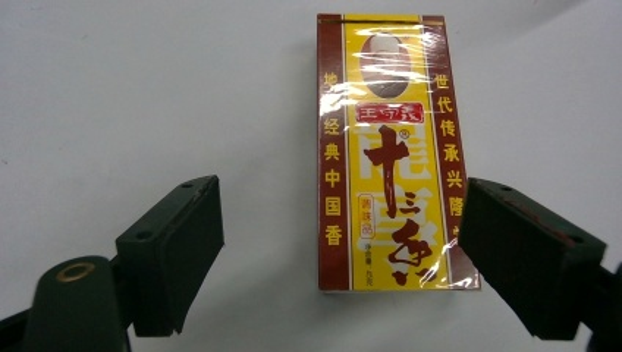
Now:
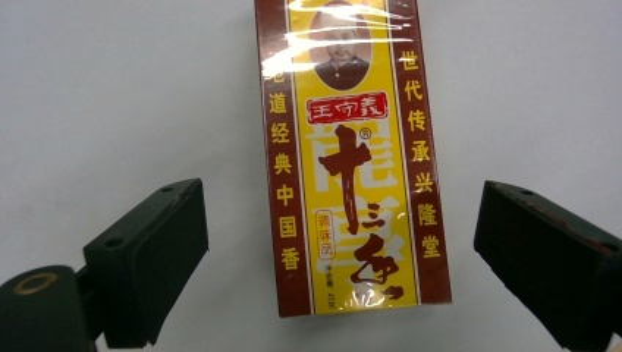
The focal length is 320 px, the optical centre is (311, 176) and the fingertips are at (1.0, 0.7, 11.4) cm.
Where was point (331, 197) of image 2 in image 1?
[373, 184]
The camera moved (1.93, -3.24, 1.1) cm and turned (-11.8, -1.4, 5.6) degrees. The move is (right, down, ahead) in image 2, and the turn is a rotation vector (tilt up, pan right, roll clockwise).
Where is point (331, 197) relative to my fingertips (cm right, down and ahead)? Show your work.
Match in image 1: (373, 184)
Lens distortion: small
Without the rotation = (373, 184) rotated by (11.8, 1.4, -5.6) degrees = (380, 111)
Shift in y = 111 - 197 = -86 px
Pixels from centre = 111 - 176 = -65 px
Depth = (focal length · move down - pixels from centre · move ahead) / shift = (320 · (-3.24) - (-65) · 1.1) / (-86) = (-1036.8 - (-71.5)) / (-86) = -965.3 / (-86) = 11.2 cm
Right of the camera = (x - centre x) · depth / focal length = (331 - 311) · 11.2 / 320 = 0.7 cm
Down from the camera = (y - centre y) · depth / focal length = (197 - 176) · 11.2 / 320 = 0.7 cm
Offset = (right, down, depth) - fingertips = (0.7, 0.7, 11.2) - (1.0, 0.7, 11.4) = (-0.3, 0.0, -0.2) cm
Between the fingers? yes
